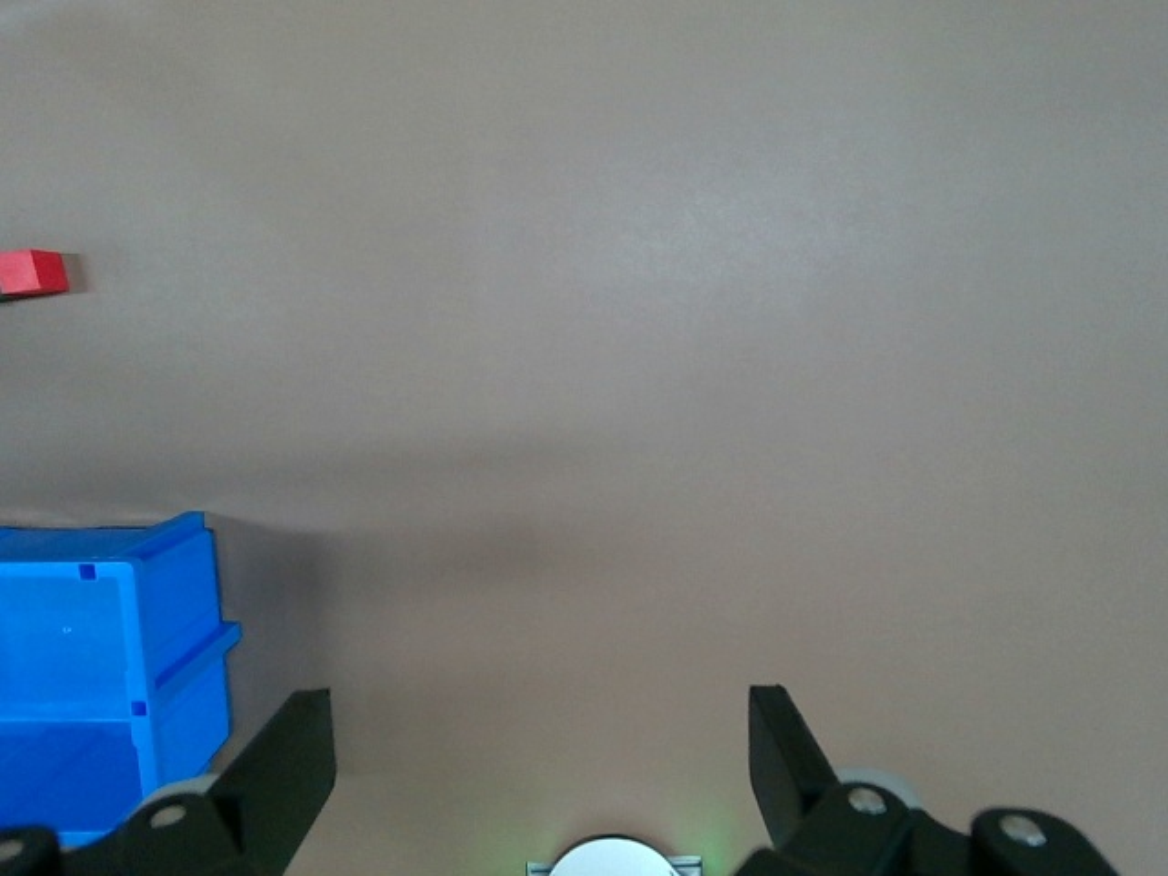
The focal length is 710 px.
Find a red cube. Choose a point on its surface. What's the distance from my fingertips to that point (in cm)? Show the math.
Where the fingertips would meet: at (542, 698), depth ≈ 16.4 cm
Red cube: at (33, 274), depth ≈ 61.3 cm
Ahead = object depth - fingertip depth = 61.3 - 16.4 = 44.9 cm
Right of the fingertips ≈ -47.6 cm
Down from the fingertips ≈ -20.6 cm
Distance = sqrt(ahead^2 + right^2 + down^2) = sqrt(44.9^2 + (-47.6)^2 + (-20.6)^2) = 68.6 cm
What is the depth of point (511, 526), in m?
0.69
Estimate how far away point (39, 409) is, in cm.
68.5
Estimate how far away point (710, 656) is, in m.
0.71
